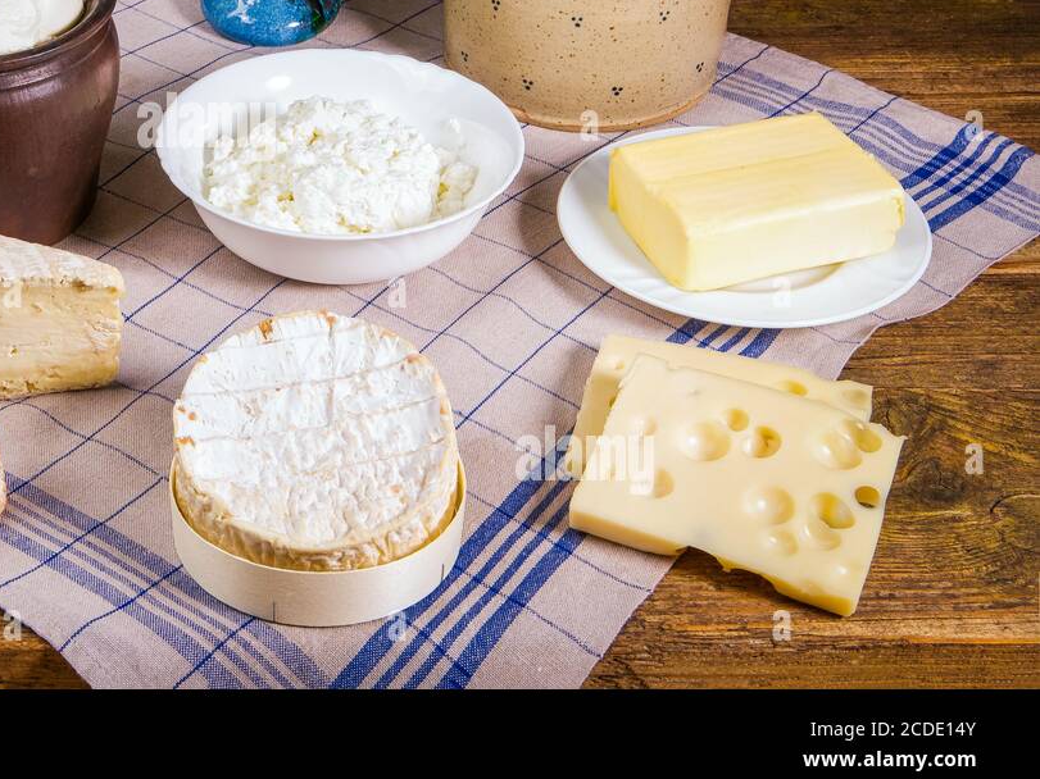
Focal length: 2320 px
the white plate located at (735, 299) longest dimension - 0.153 meters
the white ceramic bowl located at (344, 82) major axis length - 0.173 meters
